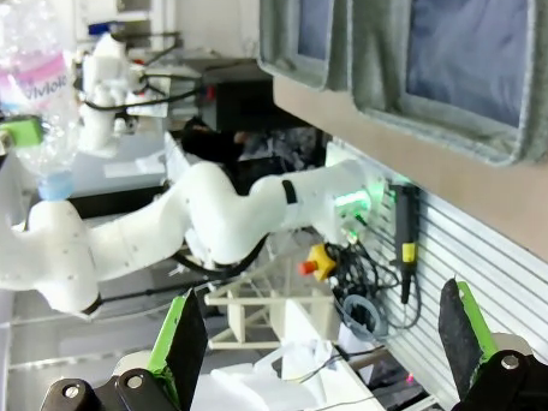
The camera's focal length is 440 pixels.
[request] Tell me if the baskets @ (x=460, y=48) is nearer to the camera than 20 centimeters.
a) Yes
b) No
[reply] b) No
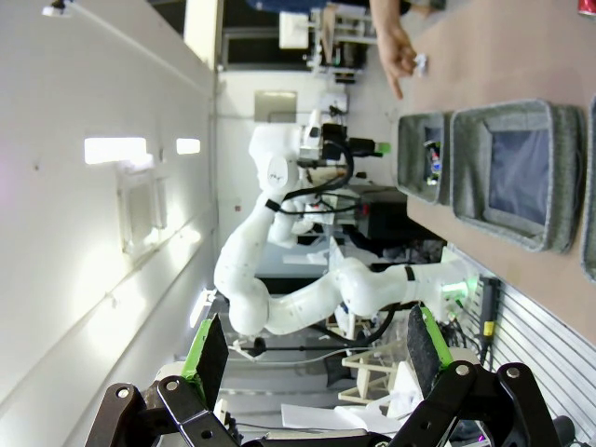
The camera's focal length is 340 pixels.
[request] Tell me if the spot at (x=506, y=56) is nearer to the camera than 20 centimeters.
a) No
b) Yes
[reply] a) No
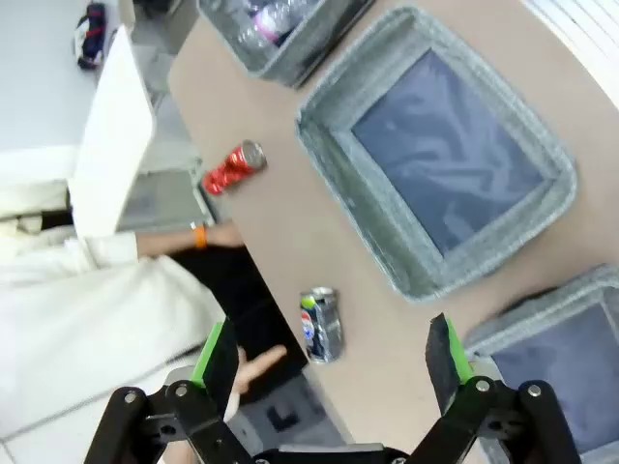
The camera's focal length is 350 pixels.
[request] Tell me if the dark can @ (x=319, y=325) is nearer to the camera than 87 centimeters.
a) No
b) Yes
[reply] b) Yes
